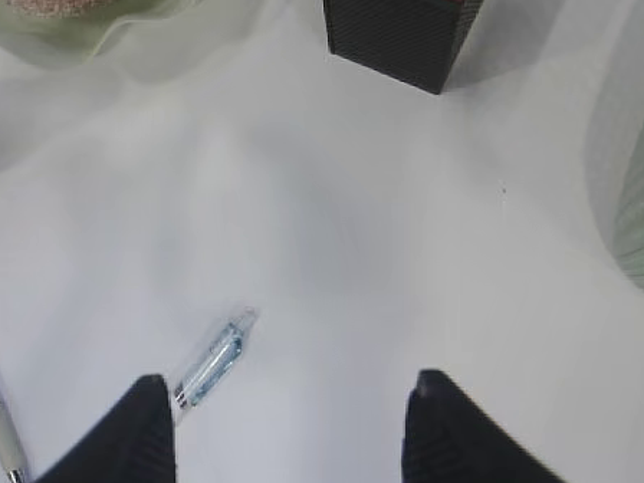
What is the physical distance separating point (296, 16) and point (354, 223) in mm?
132

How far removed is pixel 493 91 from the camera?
411 millimetres

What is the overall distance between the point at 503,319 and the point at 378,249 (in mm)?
78

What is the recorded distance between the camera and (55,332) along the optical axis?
0.407m

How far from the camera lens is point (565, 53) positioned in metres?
0.410

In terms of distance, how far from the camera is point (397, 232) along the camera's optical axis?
40.2cm

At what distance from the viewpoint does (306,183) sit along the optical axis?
0.411 metres

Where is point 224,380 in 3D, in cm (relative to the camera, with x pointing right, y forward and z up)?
(-5.5, 39.6, -7.8)

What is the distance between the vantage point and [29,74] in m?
0.438

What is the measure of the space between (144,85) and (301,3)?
10.8 centimetres

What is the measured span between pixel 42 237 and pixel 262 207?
134mm

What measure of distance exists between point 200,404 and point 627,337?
0.233m

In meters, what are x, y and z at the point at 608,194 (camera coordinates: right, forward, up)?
(0.157, 0.396, 0.026)

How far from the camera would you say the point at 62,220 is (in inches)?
16.50

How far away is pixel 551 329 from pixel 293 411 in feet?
0.480

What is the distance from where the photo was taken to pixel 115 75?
0.433 meters

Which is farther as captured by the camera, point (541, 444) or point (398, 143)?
point (398, 143)

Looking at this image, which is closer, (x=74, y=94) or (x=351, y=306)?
(x=351, y=306)

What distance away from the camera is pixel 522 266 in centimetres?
39.4

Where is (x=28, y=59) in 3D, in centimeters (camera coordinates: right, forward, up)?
(-16.2, 38.5, 10.0)
